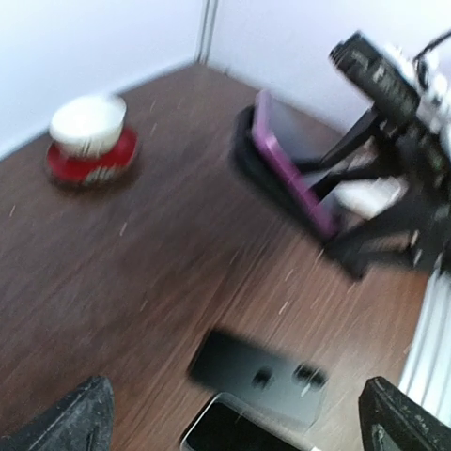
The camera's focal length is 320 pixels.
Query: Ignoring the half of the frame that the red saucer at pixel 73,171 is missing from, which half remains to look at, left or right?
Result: left
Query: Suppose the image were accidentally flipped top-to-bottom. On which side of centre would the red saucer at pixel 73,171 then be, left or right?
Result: left
